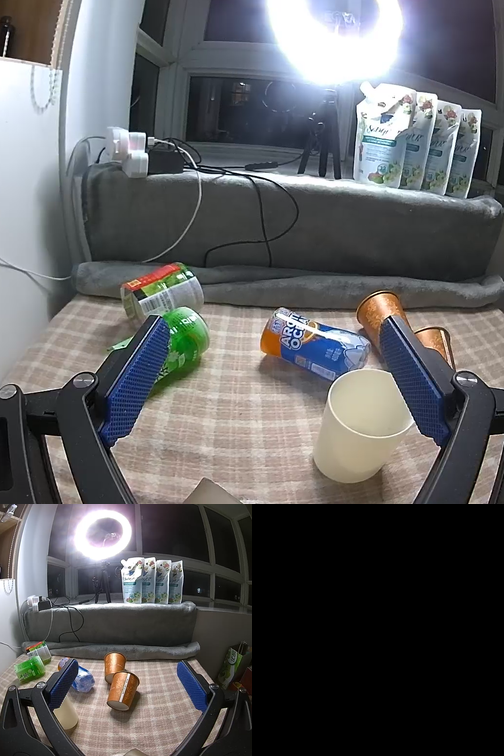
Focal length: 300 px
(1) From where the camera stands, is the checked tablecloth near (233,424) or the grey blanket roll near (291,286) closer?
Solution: The checked tablecloth
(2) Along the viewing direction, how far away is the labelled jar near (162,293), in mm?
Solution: About 375 mm
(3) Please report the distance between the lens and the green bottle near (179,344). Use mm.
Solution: About 318 mm
